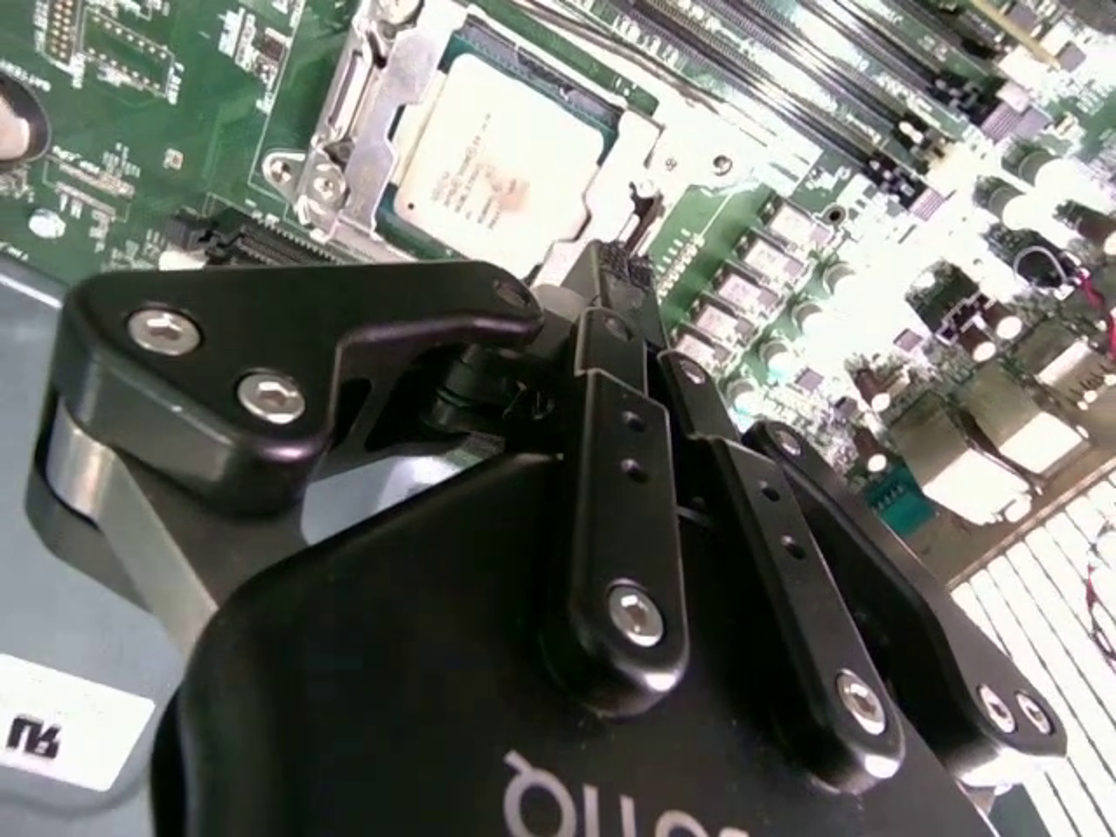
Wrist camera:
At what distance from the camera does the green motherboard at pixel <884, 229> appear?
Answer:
177 millimeters
